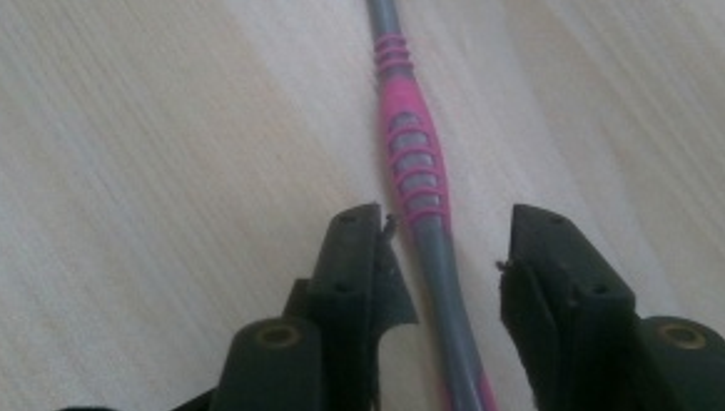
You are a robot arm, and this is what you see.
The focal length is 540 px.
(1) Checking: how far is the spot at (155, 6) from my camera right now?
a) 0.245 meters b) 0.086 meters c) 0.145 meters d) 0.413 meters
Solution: c) 0.145 meters
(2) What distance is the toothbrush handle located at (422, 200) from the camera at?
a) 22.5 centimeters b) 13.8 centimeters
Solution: b) 13.8 centimeters
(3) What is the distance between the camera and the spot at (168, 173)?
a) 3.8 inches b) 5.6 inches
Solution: b) 5.6 inches
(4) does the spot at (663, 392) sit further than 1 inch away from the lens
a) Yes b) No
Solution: a) Yes
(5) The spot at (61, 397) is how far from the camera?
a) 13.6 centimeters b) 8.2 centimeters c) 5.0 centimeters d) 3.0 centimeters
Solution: a) 13.6 centimeters
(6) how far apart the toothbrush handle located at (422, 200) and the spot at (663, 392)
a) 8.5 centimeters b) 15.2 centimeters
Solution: a) 8.5 centimeters
